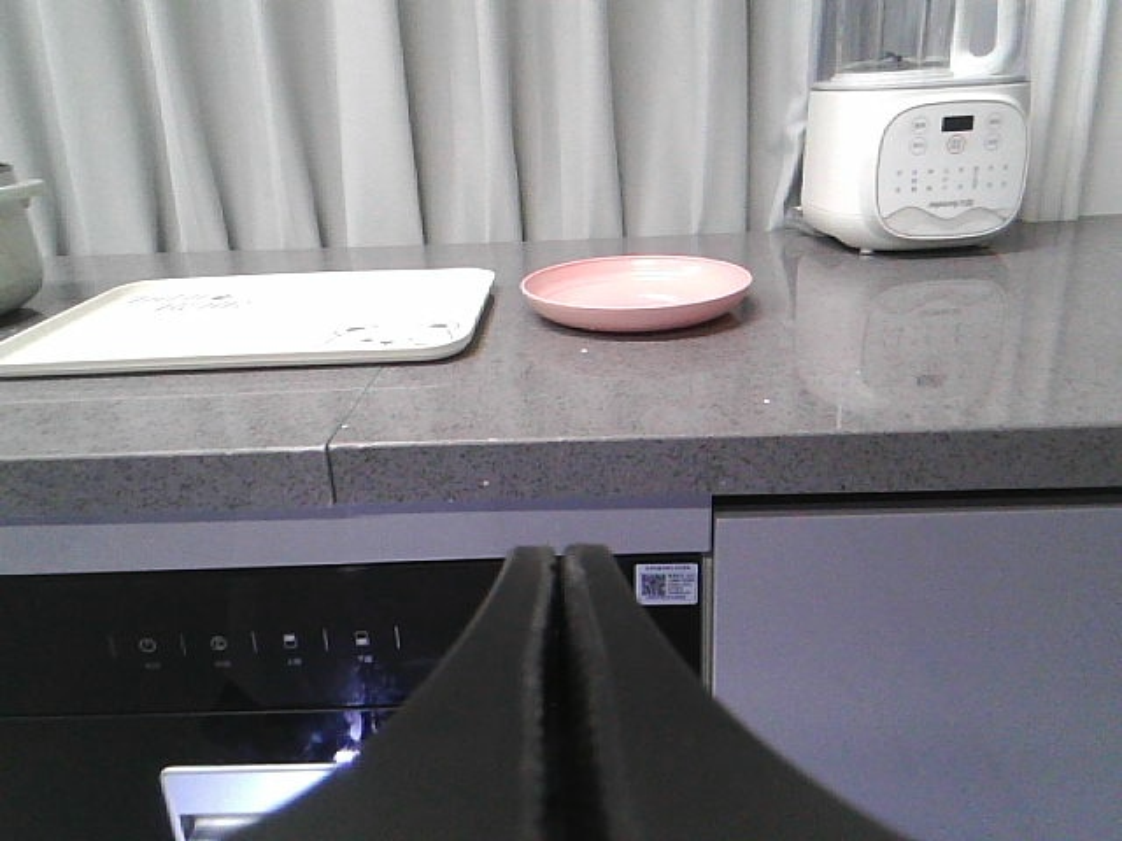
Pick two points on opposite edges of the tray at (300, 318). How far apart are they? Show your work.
Physical size: about 37.9 cm
Endpoints: (27, 329), (480, 312)
Size in the image = sqrt((480 - 27)^2 + (329 - 312)^2) = 453 px
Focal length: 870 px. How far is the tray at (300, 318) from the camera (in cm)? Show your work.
Depth = focal length * physical size / size in the image = 870 * 37.9 / 453 = 72.8 cm
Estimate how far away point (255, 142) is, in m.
1.091
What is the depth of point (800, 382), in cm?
57.5
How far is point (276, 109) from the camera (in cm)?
105.3
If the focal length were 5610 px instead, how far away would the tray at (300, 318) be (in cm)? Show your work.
Depth = focal length * physical size / size in the image = 5610 * 37.9 / 453 = 469.4 cm
